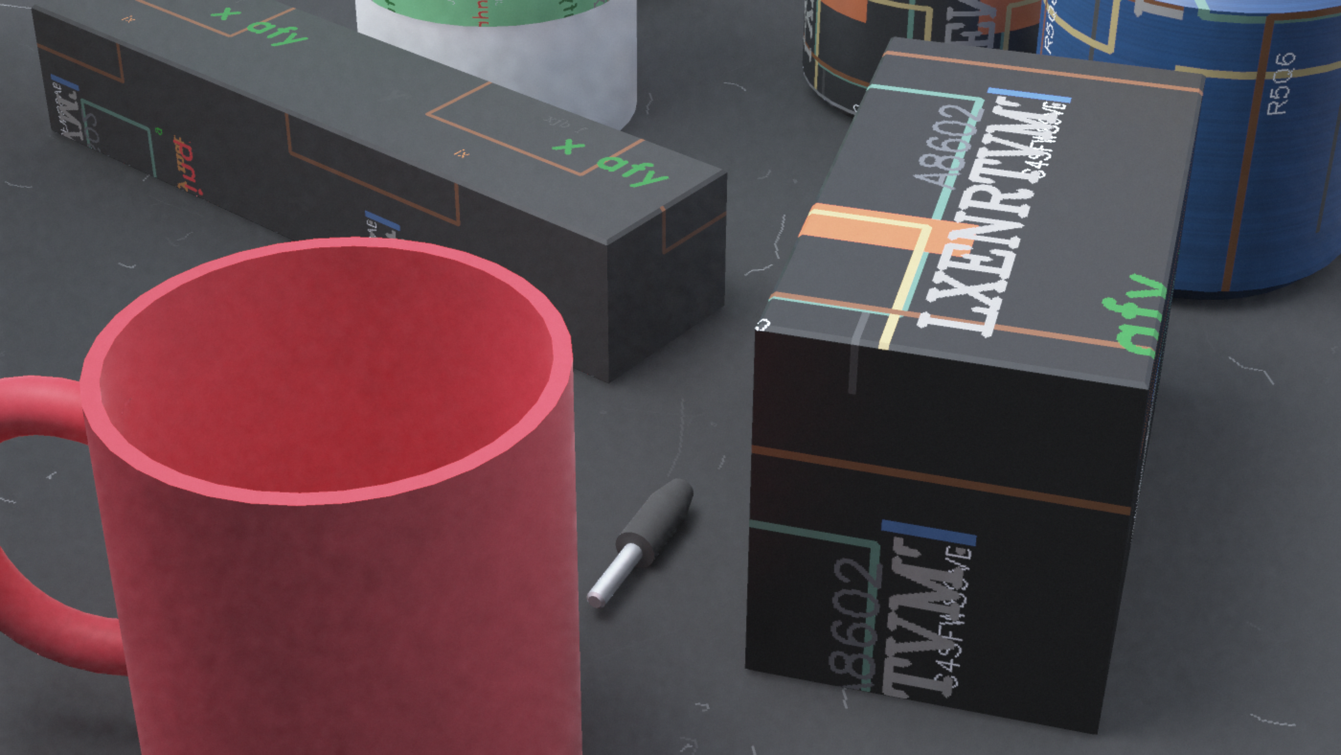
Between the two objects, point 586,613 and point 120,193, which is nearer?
point 586,613

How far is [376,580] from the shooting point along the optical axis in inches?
13.03

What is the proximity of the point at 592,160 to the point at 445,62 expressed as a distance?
0.263ft

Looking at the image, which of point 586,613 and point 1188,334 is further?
point 1188,334

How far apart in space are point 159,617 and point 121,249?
0.227 m

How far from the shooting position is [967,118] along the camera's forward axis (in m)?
0.444

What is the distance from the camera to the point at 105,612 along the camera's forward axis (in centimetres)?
43.6

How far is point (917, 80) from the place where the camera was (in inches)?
18.03

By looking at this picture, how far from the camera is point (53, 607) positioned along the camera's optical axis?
393mm

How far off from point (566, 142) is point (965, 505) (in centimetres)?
17.2

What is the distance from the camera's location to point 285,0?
678 mm

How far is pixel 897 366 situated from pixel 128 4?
0.292 m

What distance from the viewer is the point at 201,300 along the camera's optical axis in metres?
0.377

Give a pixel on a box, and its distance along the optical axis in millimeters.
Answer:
(394, 157), 516 millimeters

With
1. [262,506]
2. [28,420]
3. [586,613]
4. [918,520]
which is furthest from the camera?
[586,613]

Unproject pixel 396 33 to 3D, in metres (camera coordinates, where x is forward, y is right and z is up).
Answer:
(0.578, -0.071, 0.089)

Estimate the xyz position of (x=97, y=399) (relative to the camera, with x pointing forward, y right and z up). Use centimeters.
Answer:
(34.4, -8.8, -0.3)

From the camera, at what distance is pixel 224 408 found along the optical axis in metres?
0.391
